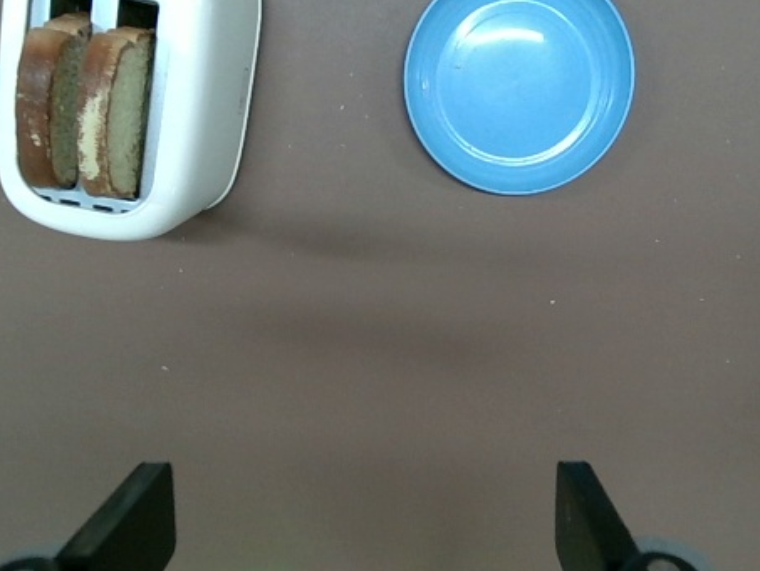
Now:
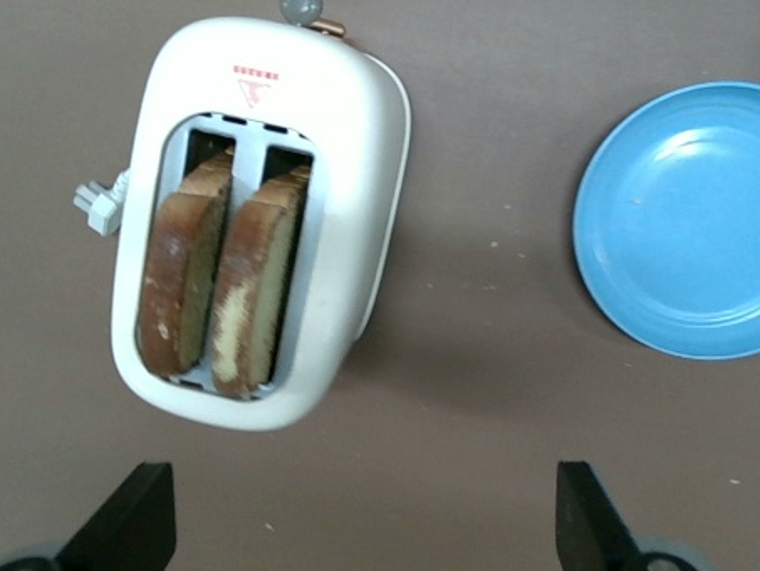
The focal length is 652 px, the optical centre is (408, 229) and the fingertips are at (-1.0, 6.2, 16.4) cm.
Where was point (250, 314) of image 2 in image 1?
[105, 119]
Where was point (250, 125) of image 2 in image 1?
out of view
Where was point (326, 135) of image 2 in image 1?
out of view
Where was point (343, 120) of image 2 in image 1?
out of view
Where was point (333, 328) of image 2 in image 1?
[187, 148]
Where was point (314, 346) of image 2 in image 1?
[171, 163]
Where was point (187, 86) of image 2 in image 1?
out of view
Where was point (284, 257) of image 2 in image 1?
[140, 89]
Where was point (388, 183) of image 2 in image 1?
[233, 37]
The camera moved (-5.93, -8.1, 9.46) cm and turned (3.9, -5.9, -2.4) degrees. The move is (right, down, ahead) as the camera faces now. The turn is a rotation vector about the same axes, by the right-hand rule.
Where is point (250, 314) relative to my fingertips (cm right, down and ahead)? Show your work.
Same point in image 1: (105, 119)
Lens distortion: small
With the camera's turn undone = (105, 119) rotated by (-3.9, 5.9, 2.4) degrees = (189, 157)
Shift in y = 157 - 314 = -157 px
Pixels from centre = 157 - 229 = -72 px
Depth = (focal length * move down - pixels from centre * move ahead) / shift = (652 * (-8.1) - (-72) * 9.46) / (-157) = (-5281.2 - (-681.12)) / (-157) = -4600.08 / (-157) = 29.3 cm
Right of the camera = (x - centre x) * depth / focal length = (250 - 408) * 29.3 / 652 = -7.1 cm
Down from the camera = (y - centre y) * depth / focal length = (314 - 229) * 29.3 / 652 = 3.8 cm
Offset = (right, down, depth) - fingertips = (-7.1, 3.8, 29.3) - (-1.0, 6.2, 16.4) = (-6.1, -2.4, 12.9) cm
Would the fingertips close on that exact spot? no
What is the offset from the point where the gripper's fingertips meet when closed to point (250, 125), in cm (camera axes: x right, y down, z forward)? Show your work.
Same point in image 1: out of view, so can't triangulate
Estimated depth: about 33.1 cm
Right of the camera = (x - centre x) * depth / focal length = (250 - 408) * 33.1 / 652 = -8.0 cm
Down from the camera = (y - centre y) * depth / focal length = (125 - 229) * 33.1 / 652 = -5.3 cm
Offset = (right, down, depth) - fingertips = (-8.0, -5.3, 33.1) - (-1.0, 6.2, 16.4) = (-7.0, -11.5, 16.7) cm
Would the fingertips close on that exact spot? no
